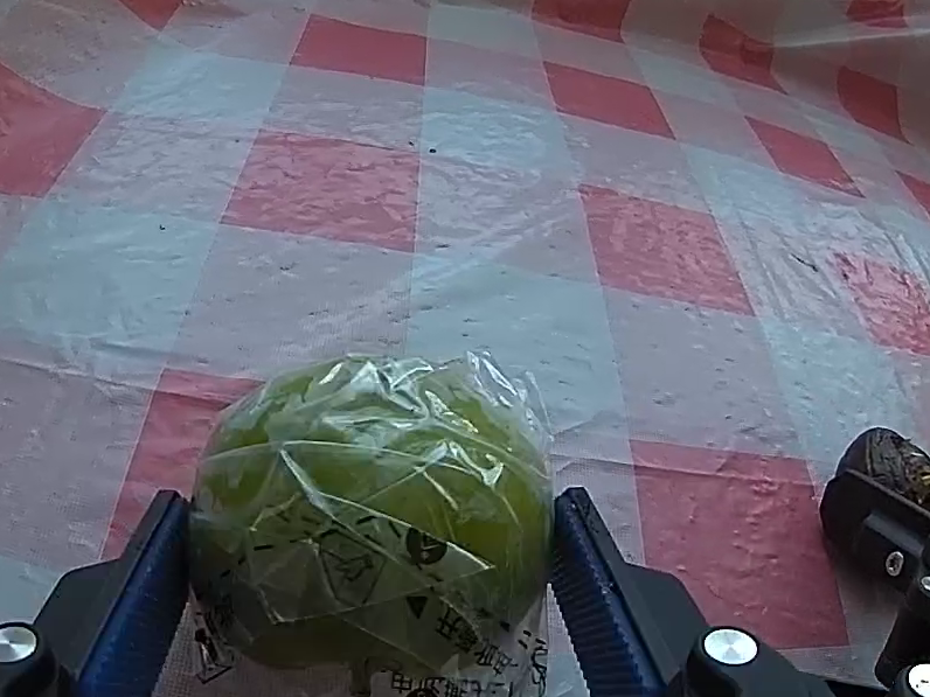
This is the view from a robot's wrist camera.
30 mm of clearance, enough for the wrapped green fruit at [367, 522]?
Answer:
No.
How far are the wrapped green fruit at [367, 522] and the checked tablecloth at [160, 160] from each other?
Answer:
About 6.8 in, straight-line.
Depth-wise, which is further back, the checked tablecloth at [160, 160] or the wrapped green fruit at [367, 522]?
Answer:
I'd go with the checked tablecloth.
